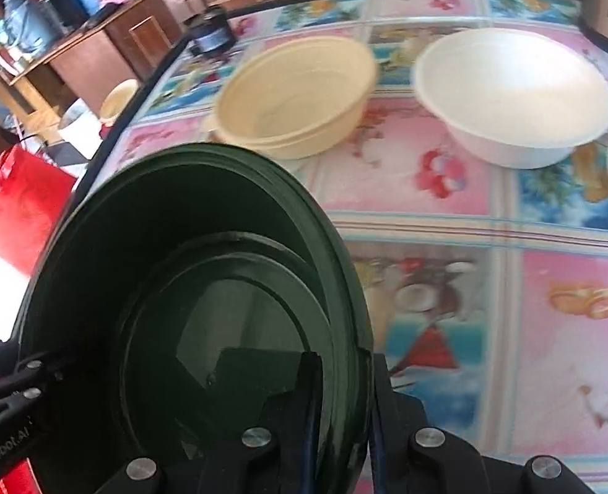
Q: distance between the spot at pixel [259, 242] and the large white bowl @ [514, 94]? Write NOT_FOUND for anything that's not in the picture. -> 261 millimetres
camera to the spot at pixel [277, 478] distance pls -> 68 millimetres
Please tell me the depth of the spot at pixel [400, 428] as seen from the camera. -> 78 millimetres
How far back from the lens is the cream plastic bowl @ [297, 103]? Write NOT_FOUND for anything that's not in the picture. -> 348 millimetres
